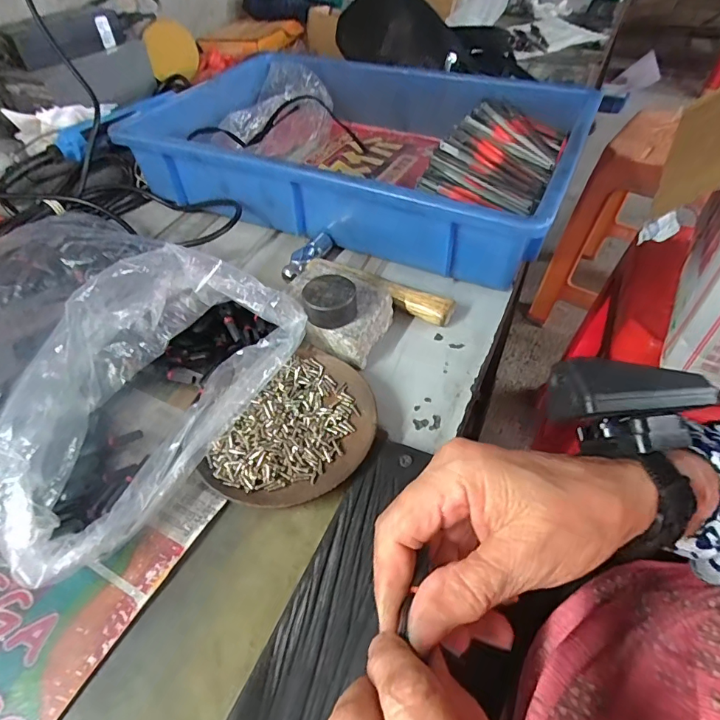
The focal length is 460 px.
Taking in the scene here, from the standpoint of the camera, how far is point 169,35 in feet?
2.06

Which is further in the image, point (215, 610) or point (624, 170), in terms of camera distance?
point (624, 170)

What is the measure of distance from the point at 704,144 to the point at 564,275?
0.68m

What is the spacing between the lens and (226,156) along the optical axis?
0.41 meters

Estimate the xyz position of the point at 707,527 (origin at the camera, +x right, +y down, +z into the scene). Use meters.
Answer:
(0.173, 0.084, 0.227)

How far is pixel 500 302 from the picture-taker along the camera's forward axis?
0.39 metres

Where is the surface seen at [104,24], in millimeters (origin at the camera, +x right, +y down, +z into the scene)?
(-307, -402, 548)

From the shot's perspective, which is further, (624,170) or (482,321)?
(624,170)

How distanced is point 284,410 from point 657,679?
0.24m

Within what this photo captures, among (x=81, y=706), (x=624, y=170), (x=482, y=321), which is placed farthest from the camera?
(x=624, y=170)

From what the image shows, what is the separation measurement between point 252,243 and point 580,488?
1.232 ft

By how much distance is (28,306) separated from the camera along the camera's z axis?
341mm

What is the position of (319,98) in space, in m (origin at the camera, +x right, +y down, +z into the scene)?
(-0.052, -0.336, 0.587)

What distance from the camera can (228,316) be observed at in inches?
13.59

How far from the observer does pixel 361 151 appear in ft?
1.86

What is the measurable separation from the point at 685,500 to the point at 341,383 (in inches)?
7.79

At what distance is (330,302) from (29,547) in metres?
0.21

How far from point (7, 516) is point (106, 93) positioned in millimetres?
567

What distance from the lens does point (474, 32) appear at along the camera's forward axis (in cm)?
76.3

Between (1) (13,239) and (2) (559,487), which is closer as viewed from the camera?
(2) (559,487)

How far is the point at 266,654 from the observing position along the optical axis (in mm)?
210

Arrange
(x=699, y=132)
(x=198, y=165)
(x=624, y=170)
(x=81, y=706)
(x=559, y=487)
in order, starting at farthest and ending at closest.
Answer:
(x=624, y=170) → (x=699, y=132) → (x=198, y=165) → (x=81, y=706) → (x=559, y=487)

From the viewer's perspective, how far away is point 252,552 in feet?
0.81
